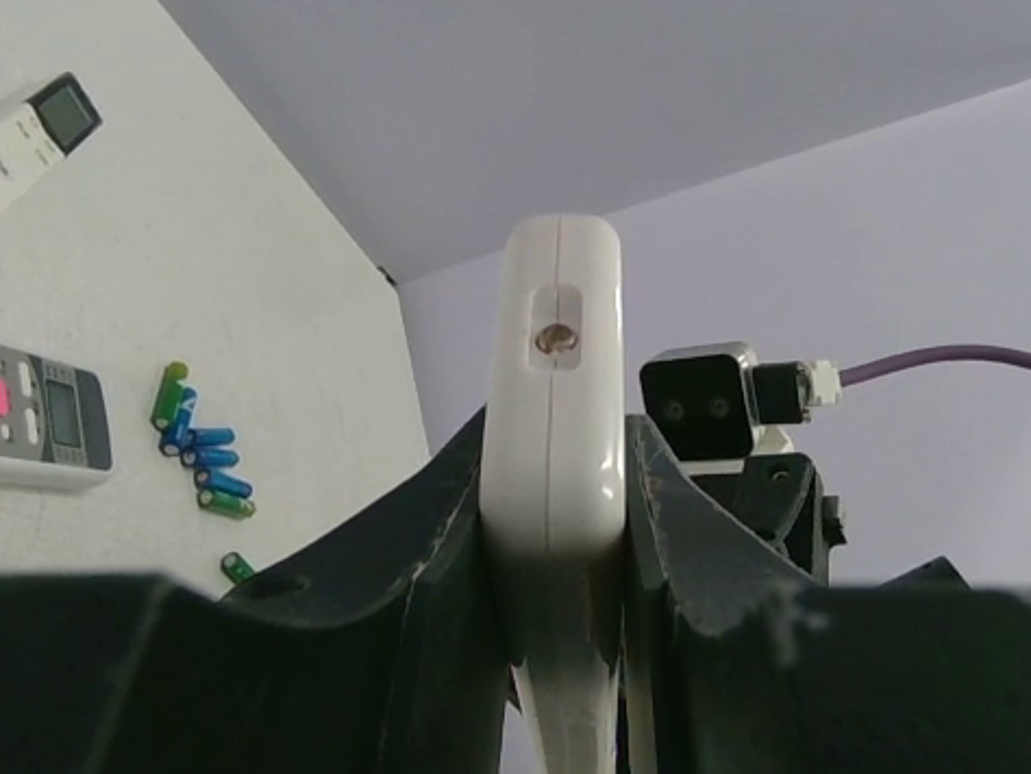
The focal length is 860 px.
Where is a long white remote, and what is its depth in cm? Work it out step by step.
Location: (1, 414)
Endpoints: (2, 484), (13, 349)
Apparent size = sqrt((13 - 2)**2 + (484 - 349)**2) = 135 px
Actual size ~ 5.1 cm
Distance from the camera = focal length * actual size / apparent size = 860 * 5.1 / 135 = 32.5 cm
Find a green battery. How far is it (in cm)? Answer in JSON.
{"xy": [170, 392], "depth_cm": 44.4}
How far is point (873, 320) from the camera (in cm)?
93.6
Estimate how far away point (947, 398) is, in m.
0.887
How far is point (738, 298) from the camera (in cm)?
97.4
